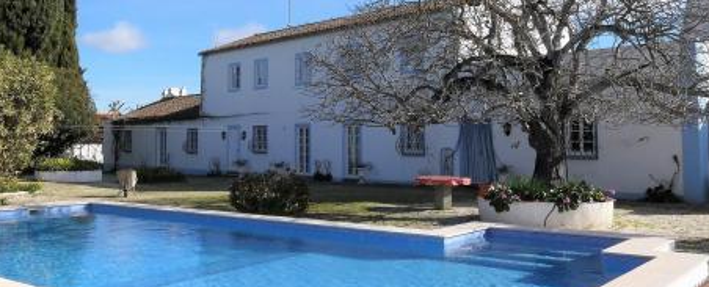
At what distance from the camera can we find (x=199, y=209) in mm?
15823

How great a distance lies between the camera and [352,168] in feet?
86.5

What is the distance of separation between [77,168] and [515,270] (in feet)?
70.8

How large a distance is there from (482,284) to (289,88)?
19.7 m

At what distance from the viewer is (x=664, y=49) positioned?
13.8 m

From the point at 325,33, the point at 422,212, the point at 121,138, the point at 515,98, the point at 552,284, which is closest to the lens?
the point at 552,284

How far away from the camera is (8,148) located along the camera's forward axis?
16.5m

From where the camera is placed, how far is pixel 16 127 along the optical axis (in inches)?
653

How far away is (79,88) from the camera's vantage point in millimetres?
29036

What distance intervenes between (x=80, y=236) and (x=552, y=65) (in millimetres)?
9394

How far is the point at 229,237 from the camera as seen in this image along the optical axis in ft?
41.9

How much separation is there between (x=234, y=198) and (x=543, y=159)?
21.0ft

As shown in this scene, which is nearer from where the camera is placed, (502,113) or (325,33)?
(502,113)

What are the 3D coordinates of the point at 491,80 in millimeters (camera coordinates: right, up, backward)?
(2685, 1249, -14750)

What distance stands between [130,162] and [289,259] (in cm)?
2653

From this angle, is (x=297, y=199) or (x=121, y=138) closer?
(x=297, y=199)

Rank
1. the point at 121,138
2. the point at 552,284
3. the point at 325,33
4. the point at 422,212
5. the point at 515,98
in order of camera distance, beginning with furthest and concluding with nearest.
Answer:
1. the point at 121,138
2. the point at 325,33
3. the point at 422,212
4. the point at 515,98
5. the point at 552,284

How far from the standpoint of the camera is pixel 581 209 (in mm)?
13395

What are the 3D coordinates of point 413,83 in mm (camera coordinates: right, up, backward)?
(1228, 1270, -15655)

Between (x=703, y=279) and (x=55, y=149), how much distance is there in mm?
25964

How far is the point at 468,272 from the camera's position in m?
9.96

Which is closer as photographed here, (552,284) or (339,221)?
(552,284)

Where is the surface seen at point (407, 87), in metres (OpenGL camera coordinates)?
(1.04, 1.15, -14.89)
